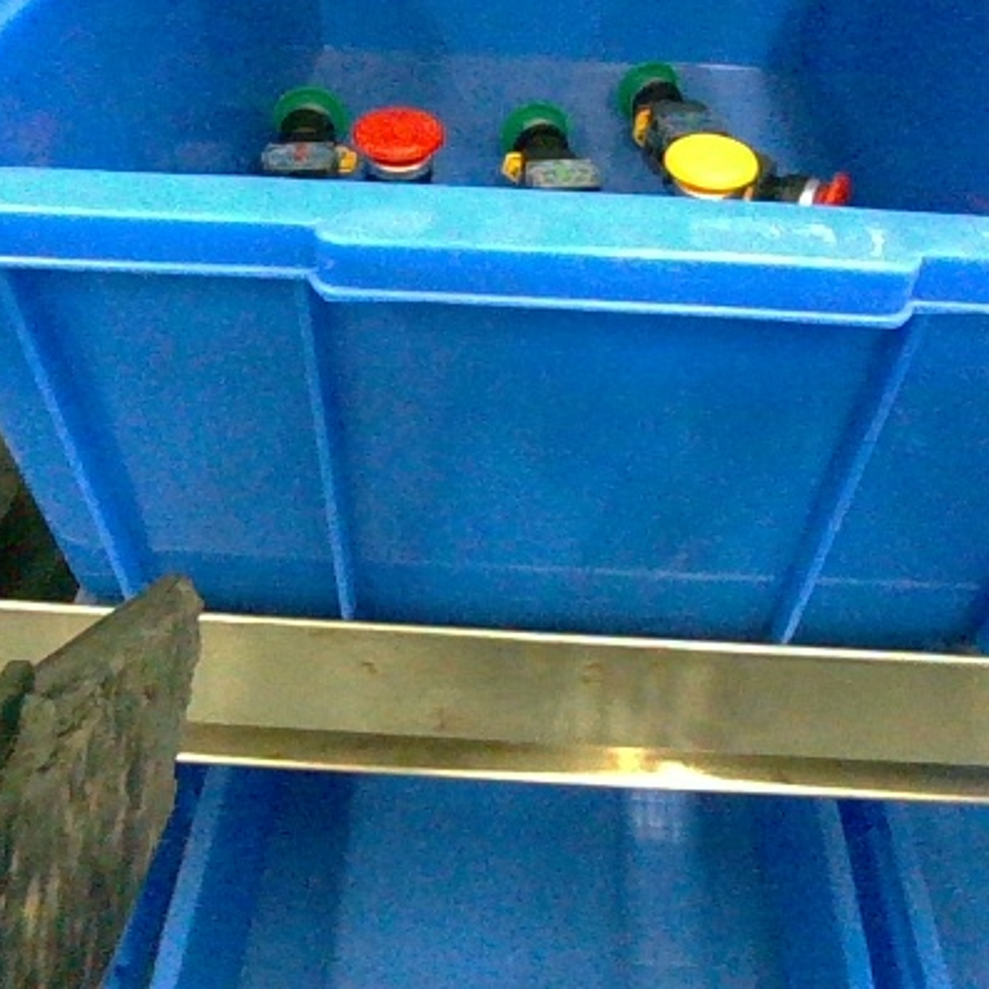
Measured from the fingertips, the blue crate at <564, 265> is 0.101m away.
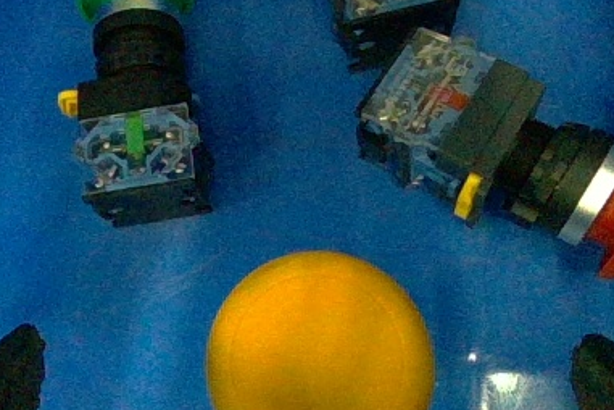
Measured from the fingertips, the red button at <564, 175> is 0.090m away.
